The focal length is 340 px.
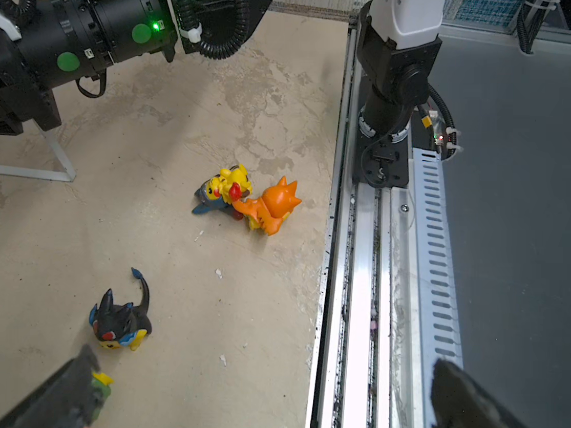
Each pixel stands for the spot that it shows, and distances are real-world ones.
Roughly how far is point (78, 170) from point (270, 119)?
26.6cm

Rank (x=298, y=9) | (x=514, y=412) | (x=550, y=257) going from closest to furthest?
(x=514, y=412) < (x=550, y=257) < (x=298, y=9)

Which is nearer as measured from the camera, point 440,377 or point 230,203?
point 440,377

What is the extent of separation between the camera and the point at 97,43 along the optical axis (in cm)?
23.7

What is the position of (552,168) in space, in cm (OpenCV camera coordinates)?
(35.9, -6.0, 48.5)

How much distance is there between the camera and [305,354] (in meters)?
0.344

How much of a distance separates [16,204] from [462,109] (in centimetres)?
62.7

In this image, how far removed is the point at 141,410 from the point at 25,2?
0.311 metres

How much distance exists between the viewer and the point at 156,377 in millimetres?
321

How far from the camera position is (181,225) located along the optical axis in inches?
15.73

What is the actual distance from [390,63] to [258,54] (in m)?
0.289

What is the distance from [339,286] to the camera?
0.384 meters

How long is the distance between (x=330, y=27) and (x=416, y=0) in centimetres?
34.4

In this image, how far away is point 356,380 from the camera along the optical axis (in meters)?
0.340

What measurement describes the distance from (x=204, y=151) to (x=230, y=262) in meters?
0.157

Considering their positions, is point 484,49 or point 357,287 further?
point 484,49

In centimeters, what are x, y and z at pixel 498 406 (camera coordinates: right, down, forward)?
(4.4, 3.7, 7.9)

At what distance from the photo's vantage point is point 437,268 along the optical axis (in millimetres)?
400

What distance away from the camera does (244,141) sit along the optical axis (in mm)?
472

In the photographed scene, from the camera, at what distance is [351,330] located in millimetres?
362

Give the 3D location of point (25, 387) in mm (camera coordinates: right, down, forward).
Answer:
(-233, 144, 307)

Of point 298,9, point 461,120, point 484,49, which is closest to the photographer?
point 461,120

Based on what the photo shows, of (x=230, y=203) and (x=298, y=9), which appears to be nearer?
(x=230, y=203)
